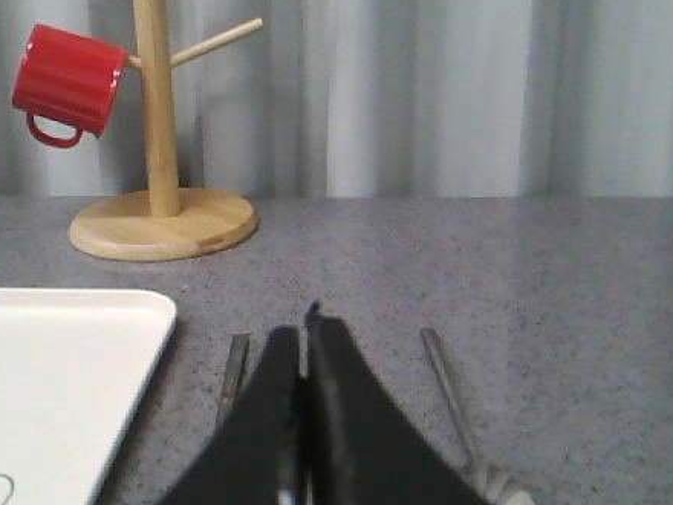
To grab the silver spoon @ [502, 491], do I steer left or right?
Answer:
Right
Tell me how much farther the gripper must advance to line up with the silver spoon @ [502, 491]. In centimetres, please. A rough figure will do.
Answer:
14 centimeters
